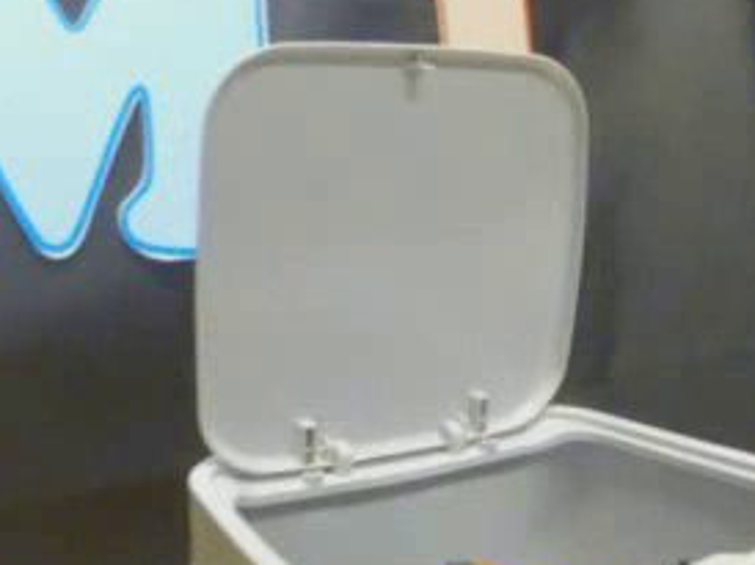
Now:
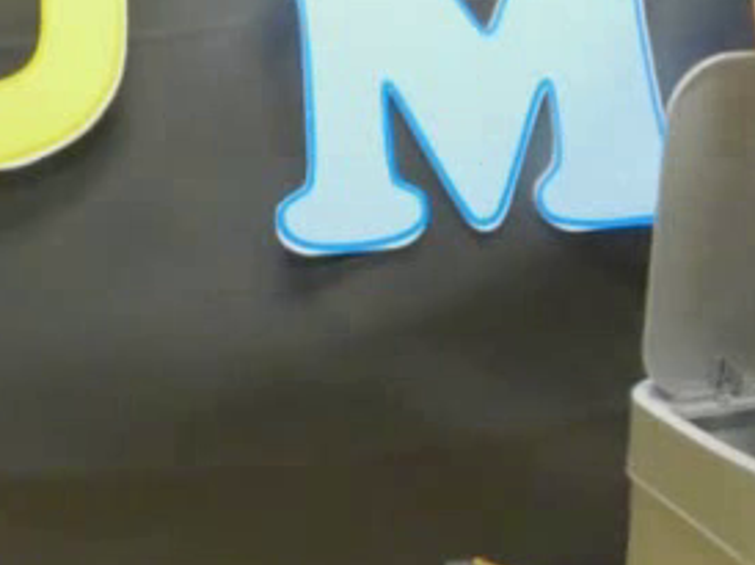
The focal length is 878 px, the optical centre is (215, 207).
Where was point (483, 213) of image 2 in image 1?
[55, 237]
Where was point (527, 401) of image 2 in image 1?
[105, 459]
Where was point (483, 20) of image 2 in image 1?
[72, 15]
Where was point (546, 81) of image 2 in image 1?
[140, 87]
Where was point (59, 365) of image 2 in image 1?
out of view
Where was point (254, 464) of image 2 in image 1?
out of view
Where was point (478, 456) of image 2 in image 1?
[54, 516]
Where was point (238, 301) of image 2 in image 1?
out of view
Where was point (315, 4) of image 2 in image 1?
out of view
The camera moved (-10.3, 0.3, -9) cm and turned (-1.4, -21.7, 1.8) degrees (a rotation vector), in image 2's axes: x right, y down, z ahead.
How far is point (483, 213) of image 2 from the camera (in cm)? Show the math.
Same point in image 1: (55, 237)
Lens distortion: too large to triangulate
Depth by eye ≈ 70.9 cm
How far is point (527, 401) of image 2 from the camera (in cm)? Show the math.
Same point in image 1: (105, 459)
Lens distortion: too large to triangulate
Depth by eye ≈ 71.4 cm
